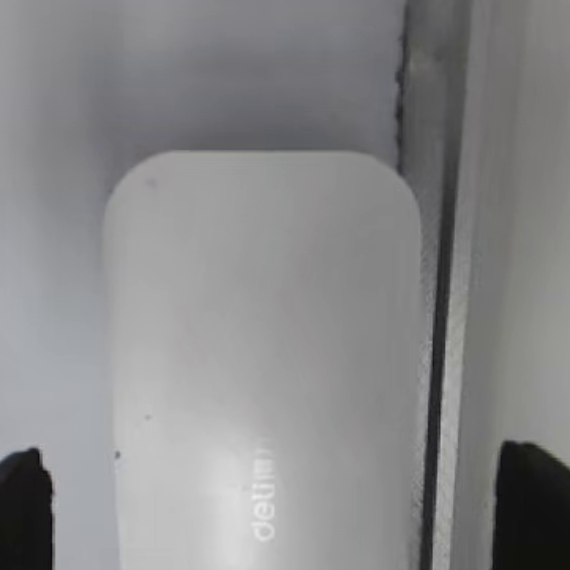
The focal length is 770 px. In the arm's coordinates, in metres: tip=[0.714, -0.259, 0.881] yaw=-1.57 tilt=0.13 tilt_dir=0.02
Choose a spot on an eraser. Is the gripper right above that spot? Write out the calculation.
Eraser: pixel (262, 430)
Where the gripper would land: (267, 402)
Gap right in the image ≈ -0.001 m
Gap up in the image ≈ -0.006 m
Image right, in the arm's axes = (cos(yaw), sin(yaw)) = (cos(-1.57), sin(-1.57)) = (0.001, -1.000)
Image up, in the arm's axes = (-sin(yaw), cos(yaw)) = (1.000, 0.001)
Move = gap right × image right + gap up × image up = -0.001 × (0.001, -1.000) + (-0.006) × (1.000, 0.001) = (-0.006, 0.001) m
Target = tip + move = (0.714, -0.259) + (-0.006, 0.001) = (0.708, -0.258) m
Length of the move = √((-0.006)² + 0.001²) = 0.006 m
Lined up (within 0.02 m)? 0.006 < 0.02, so yes
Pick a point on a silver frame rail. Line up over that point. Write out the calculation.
Silver frame rail: pixel (441, 302)
Where the gripper would land: (267, 402)
Gap right in the image ≈ 0.043 m
Gap up in the image ≈ 0.013 m
Image right, in the arm's axes = (cos(yaw), sin(yaw)) = (cos(-1.57), sin(-1.57)) = (0.001, -1.000)
Image up, in the arm's axes = (-sin(yaw), cos(yaw)) = (1.000, 0.001)
Move = gap right × image right + gap up × image up = 0.043 × (0.001, -1.000) + 0.013 × (1.000, 0.001) = (0.013, -0.043) m
Target = tip + move = (0.714, -0.259) + (0.013, -0.043) = (0.727, -0.302) m
Length of the move = √(0.013² + (-0.043)²) = 0.045 m
Lined up before moving (within 0.02 m)? 0.045 ≥ 0.02, so no
